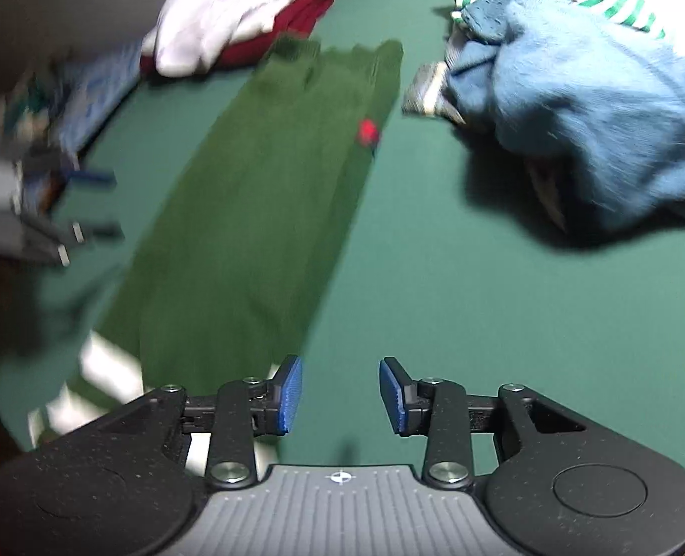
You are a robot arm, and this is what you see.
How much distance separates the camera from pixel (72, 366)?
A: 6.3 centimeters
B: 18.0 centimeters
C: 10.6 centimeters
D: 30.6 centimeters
D: 30.6 centimeters
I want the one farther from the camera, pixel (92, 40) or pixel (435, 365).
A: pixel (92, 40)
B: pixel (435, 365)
A: pixel (92, 40)
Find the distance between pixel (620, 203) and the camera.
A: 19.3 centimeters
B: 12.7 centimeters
A: 19.3 centimeters
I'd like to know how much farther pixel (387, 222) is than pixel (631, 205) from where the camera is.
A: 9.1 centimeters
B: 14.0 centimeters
A: 9.1 centimeters
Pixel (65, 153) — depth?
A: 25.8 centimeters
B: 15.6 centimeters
A: 25.8 centimeters
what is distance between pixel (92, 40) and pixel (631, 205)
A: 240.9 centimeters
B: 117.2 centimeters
B: 117.2 centimeters
